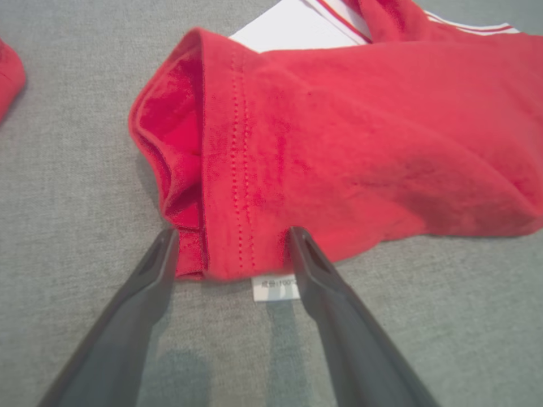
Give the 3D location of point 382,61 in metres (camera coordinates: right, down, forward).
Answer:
(0.054, -0.070, 0.145)

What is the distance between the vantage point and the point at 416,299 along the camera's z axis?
0.13 metres

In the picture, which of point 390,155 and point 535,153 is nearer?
point 390,155

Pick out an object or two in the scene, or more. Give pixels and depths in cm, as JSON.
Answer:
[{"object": "shirt", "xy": [357, 142], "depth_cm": 11.1}, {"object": "label", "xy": [275, 288], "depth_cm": 11.6}]

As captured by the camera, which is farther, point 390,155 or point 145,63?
point 145,63

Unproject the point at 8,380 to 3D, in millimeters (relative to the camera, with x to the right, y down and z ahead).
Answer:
(-89, 61, 78)

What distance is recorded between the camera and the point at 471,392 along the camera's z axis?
126 millimetres

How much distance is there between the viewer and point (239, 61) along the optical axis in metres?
0.10

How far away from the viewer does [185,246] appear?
10.6 centimetres

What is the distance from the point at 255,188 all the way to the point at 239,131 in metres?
0.02

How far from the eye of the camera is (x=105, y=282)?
99 millimetres

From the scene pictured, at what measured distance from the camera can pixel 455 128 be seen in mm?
131

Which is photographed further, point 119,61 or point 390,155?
point 119,61

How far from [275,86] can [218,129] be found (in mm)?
29

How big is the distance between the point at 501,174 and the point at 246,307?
5.07 inches

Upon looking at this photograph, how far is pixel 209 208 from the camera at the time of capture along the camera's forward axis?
0.09 m

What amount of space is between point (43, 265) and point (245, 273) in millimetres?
79

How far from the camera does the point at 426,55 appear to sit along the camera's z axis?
0.15m
